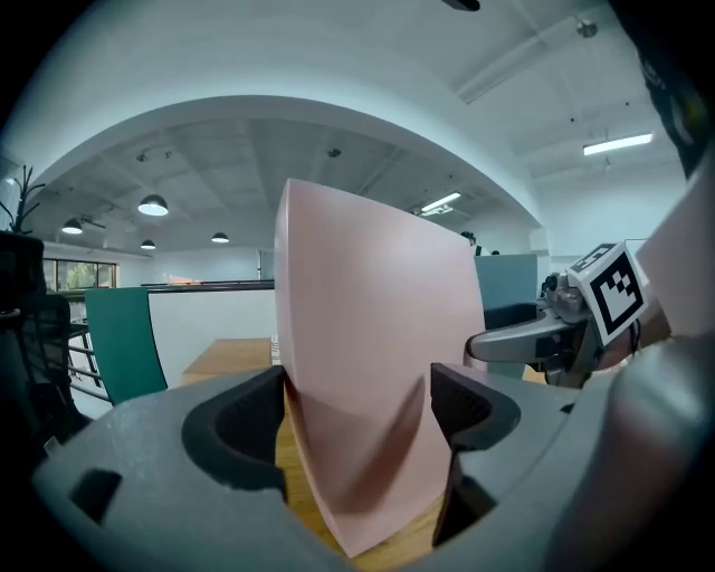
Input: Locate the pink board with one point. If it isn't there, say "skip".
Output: (369, 368)
